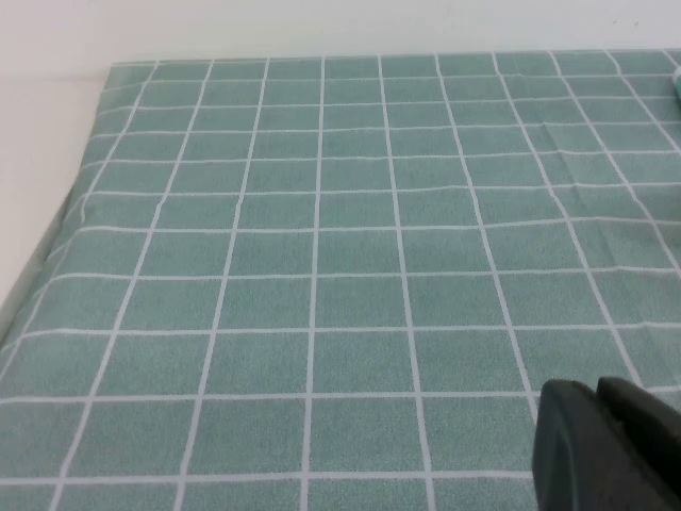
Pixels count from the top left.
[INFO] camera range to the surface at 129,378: 298 mm
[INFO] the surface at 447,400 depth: 286 mm
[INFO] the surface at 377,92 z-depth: 533 mm
